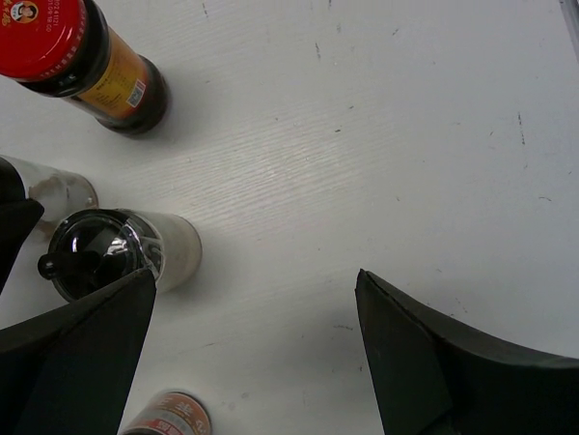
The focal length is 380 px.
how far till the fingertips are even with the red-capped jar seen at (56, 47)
11.9 cm

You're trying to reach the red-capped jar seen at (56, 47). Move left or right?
Left

